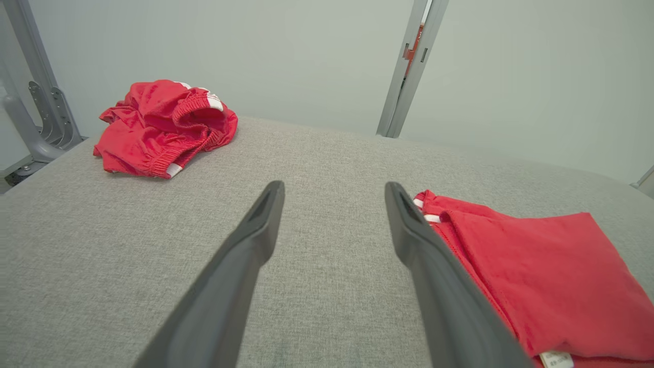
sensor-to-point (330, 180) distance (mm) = 310
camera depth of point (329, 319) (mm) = 183
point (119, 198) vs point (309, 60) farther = point (309, 60)
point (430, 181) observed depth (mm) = 345
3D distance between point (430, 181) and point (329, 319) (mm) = 236
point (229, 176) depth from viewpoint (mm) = 289
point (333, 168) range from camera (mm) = 332
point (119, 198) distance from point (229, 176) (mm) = 108
